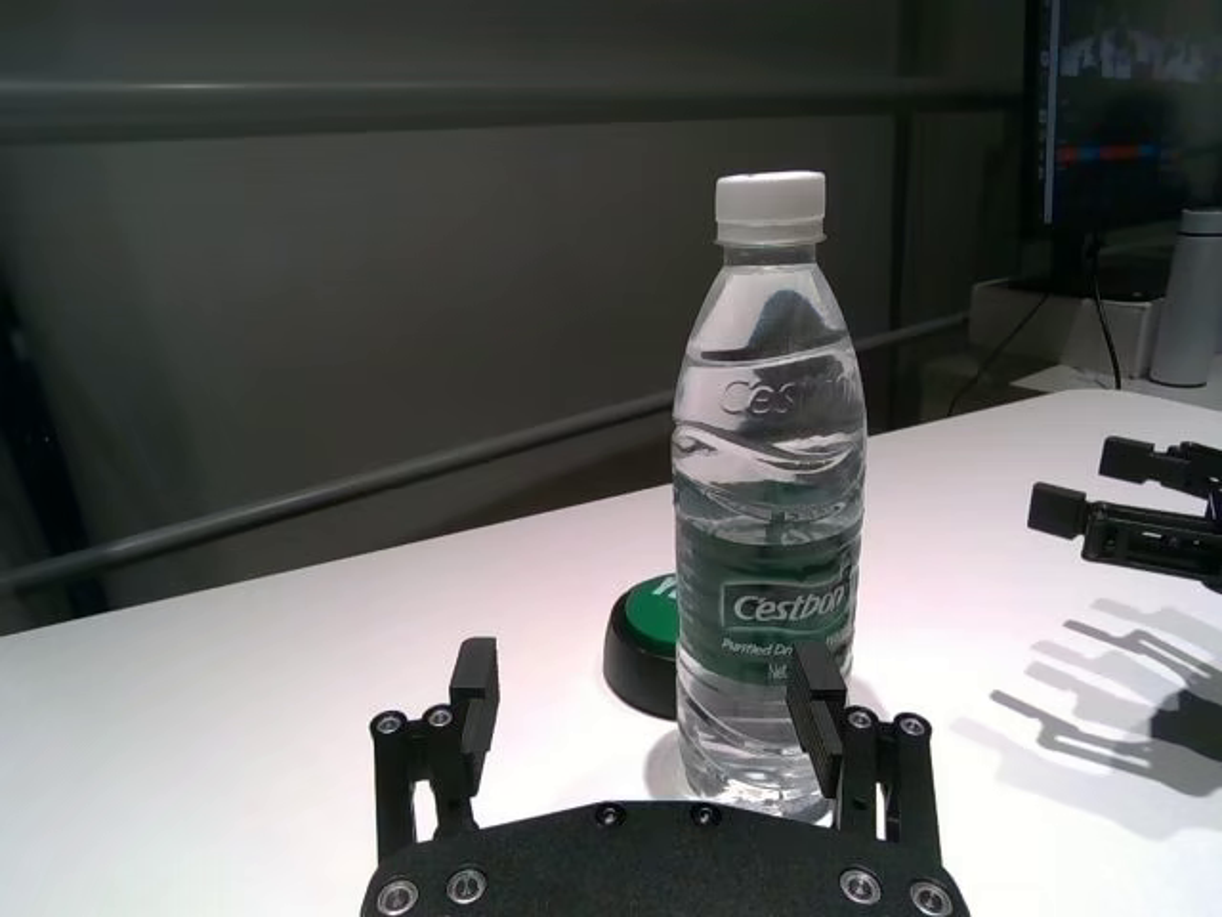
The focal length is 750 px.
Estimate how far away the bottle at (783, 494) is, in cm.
24.9
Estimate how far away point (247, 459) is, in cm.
87.6
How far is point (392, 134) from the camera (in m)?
0.85
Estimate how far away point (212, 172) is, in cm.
77.0
